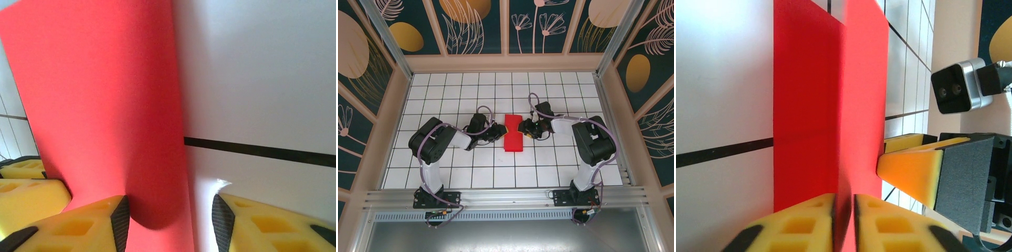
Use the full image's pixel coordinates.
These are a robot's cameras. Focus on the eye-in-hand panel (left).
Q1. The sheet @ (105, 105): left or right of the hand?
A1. left

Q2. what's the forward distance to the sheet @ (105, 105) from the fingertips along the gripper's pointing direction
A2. 0.016m

